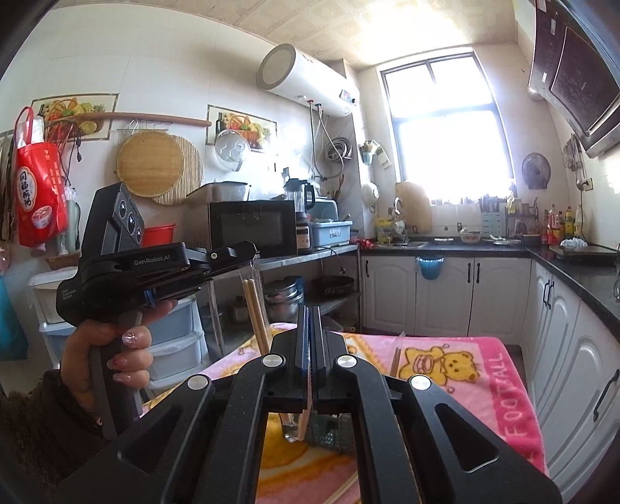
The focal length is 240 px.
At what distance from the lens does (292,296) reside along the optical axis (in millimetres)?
1223

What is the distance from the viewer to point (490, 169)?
1.505 metres

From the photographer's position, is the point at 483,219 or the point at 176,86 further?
the point at 483,219

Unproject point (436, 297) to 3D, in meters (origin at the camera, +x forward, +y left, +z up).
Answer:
(1.405, -0.857, -0.281)

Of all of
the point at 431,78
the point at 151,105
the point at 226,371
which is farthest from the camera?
the point at 431,78

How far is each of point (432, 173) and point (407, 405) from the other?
2.288 metres

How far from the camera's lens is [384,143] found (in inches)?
80.49

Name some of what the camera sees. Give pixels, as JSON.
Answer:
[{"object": "thin pale stick", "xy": [306, 411]}]

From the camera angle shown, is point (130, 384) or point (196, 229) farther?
point (196, 229)

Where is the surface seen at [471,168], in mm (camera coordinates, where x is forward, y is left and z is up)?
(1629, -1442, 758)

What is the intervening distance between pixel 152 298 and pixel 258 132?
1.611 m

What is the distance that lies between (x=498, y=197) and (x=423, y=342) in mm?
1639

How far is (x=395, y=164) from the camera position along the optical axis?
202.4 centimetres

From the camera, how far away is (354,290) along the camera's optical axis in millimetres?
1733

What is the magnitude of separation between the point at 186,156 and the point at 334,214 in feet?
3.754

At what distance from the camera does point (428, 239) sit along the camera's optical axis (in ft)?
6.056

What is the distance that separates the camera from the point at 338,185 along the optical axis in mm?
2002

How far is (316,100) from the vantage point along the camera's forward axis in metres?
1.581
